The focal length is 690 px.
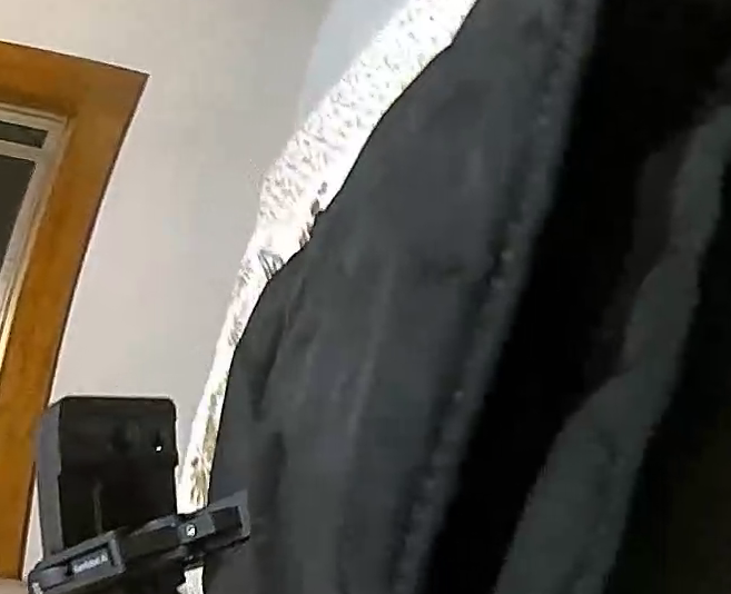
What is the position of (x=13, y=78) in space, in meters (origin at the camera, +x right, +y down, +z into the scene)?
(-0.930, -0.622, 1.590)

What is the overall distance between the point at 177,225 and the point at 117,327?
0.29 metres

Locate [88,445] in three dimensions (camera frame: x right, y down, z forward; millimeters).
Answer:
(-146, 72, 332)

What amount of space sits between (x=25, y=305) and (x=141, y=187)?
0.41 m

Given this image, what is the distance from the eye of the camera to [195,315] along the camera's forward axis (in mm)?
1654

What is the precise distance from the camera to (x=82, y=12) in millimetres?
1668

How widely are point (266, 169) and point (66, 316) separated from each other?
634 mm

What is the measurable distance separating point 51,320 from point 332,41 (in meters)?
0.96

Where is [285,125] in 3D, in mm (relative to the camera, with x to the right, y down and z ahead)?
(-221, -475, 1828)

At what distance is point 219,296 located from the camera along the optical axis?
5.524ft

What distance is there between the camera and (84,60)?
1.66 m

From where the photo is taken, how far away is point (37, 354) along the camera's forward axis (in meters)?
1.52

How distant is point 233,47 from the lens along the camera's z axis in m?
1.81

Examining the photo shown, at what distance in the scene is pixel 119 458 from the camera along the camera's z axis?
34.5 cm

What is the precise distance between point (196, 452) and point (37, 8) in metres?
1.40

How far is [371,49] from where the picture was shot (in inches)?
32.63

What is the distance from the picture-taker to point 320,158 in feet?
2.83

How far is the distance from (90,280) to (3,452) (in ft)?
1.51
